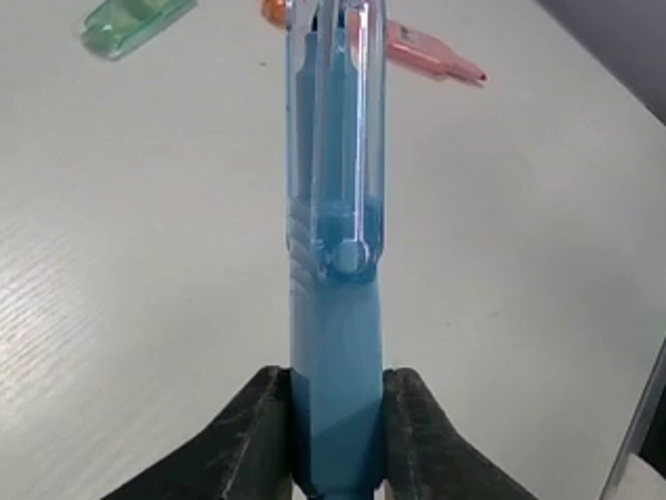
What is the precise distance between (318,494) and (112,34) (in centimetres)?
32.7

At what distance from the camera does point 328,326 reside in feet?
0.409

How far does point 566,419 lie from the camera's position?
411 millimetres

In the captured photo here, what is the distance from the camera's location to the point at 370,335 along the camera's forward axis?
125mm

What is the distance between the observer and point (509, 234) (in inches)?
18.75

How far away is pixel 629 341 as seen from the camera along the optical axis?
474mm

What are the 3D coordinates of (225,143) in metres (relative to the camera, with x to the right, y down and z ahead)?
(-0.052, -0.051, 0.406)

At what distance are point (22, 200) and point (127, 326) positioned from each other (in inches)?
2.62

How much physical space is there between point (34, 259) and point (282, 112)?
0.544 feet

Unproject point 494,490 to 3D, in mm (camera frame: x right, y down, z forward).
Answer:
(17, 25, 84)

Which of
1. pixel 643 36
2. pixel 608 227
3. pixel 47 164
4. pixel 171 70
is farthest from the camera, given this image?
pixel 643 36

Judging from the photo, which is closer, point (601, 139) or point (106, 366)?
point (106, 366)

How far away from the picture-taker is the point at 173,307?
338 millimetres

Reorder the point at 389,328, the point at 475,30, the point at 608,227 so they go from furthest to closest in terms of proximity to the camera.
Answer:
the point at 475,30, the point at 608,227, the point at 389,328

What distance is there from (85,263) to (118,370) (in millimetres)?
48

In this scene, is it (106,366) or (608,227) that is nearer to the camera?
(106,366)

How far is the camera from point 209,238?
36.7 cm

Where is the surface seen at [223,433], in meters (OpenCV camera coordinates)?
(-0.014, 0.024, 0.106)

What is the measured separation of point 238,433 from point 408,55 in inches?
17.23

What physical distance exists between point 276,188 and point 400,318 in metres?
0.087

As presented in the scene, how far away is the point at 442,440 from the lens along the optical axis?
10.3 cm

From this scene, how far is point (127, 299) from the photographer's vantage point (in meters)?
0.329

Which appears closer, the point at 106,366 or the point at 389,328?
the point at 106,366
